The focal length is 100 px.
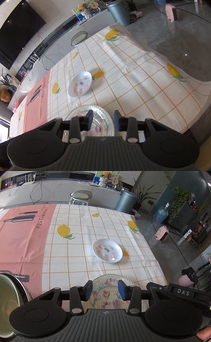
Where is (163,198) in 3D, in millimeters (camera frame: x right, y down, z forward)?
(1306, -1361, 1650)

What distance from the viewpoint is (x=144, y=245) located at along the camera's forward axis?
406 mm

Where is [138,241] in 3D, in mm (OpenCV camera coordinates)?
(145, -75, 407)

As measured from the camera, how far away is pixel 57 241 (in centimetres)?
26.3

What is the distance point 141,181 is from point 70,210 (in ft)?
5.614

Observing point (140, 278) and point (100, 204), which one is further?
point (100, 204)

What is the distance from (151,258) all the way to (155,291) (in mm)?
315

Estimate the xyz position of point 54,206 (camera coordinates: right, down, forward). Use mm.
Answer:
(-241, -246, 368)

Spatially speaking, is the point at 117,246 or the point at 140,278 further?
the point at 117,246

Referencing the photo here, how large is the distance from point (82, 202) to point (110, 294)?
119.2 centimetres

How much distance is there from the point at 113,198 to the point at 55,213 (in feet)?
4.192

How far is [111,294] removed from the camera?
0.722 feet

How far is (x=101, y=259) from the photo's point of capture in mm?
261

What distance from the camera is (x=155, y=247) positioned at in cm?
120.7

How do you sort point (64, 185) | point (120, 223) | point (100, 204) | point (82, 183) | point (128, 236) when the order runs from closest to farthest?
point (128, 236), point (120, 223), point (64, 185), point (82, 183), point (100, 204)

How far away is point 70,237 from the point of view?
0.290m

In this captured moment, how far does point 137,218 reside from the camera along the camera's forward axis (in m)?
1.542

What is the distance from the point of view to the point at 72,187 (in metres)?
1.013

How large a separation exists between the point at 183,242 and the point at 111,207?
84.75 inches

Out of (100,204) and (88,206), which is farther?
(100,204)

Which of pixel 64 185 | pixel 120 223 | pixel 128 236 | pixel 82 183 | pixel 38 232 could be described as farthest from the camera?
pixel 82 183

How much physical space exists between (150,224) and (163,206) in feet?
2.741

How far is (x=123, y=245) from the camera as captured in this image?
13.86 inches
